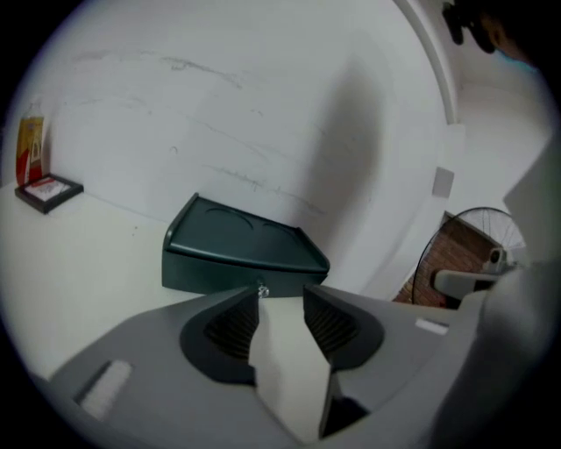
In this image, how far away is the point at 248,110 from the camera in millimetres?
179

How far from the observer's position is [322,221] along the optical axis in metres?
0.35

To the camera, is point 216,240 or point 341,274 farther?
point 341,274

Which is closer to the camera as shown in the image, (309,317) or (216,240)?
(309,317)

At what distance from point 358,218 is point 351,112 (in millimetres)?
318

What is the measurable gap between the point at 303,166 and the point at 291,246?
0.549 feet

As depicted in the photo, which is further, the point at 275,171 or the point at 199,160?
the point at 275,171

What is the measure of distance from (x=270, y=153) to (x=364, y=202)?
1.104ft

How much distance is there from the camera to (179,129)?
5.99 inches

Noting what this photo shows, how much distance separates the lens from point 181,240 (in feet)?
0.38

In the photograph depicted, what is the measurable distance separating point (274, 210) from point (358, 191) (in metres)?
0.26

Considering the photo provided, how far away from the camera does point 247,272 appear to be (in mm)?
153

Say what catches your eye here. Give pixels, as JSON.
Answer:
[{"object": "small knob", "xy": [262, 290]}]

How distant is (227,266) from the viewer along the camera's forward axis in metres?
0.14

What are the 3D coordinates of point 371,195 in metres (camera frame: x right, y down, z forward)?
(0.297, -0.095, 0.386)

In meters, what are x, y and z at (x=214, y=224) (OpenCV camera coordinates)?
(-0.095, 0.002, 0.174)

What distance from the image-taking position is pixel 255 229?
225 mm

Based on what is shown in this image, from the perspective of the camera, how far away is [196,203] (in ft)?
0.62
